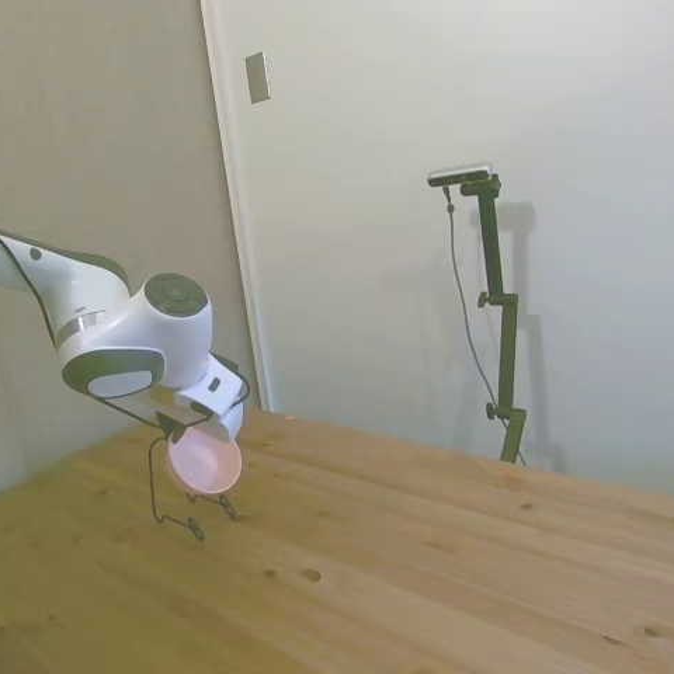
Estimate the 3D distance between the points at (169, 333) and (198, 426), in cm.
21.4
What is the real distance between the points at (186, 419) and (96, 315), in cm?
22.8
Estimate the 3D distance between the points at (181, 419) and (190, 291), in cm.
23.7
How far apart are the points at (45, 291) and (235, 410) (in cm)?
27.9
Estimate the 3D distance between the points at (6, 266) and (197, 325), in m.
0.209
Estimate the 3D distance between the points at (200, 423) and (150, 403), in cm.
8.0
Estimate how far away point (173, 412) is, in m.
0.777
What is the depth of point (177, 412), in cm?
77.2
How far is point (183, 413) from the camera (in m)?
0.768
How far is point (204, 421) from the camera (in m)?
0.760
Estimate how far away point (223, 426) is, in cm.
73.1
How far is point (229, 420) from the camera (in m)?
0.732
